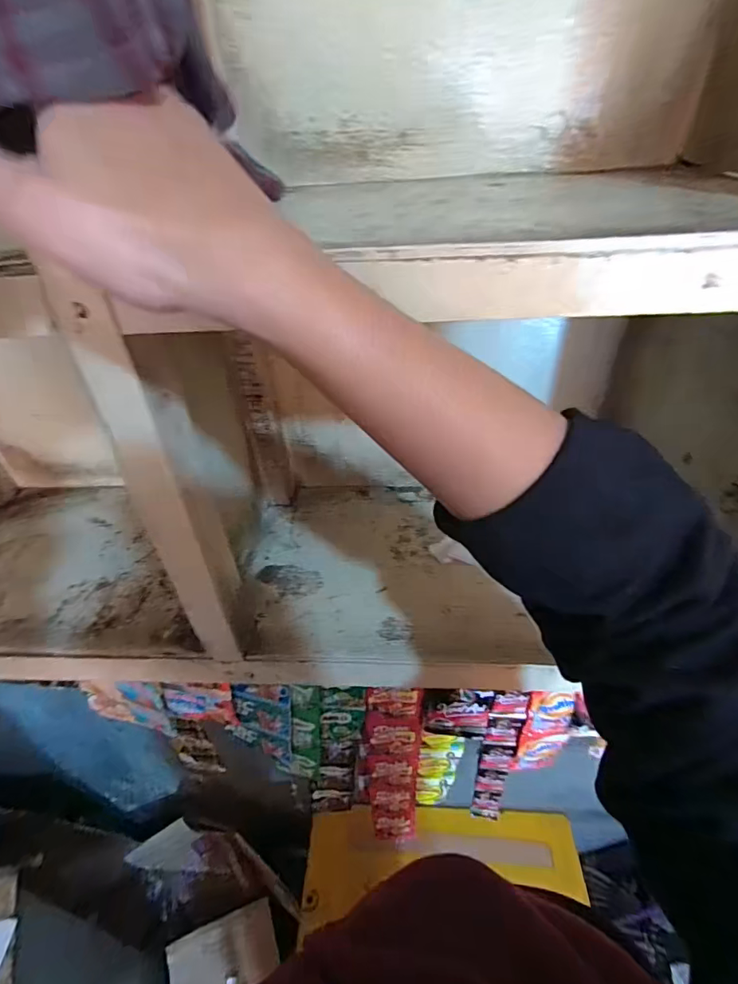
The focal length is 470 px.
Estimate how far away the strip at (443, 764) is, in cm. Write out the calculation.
Edge pixels: (443, 734), (435, 805)
True span ≈ 12.8 cm
Apparent span = √((443 - 435)² + (805 - 734)²) = 71 px
Distance = focal length × true span / apparent span = 470 × 12.8 / 71 = 84.7 cm
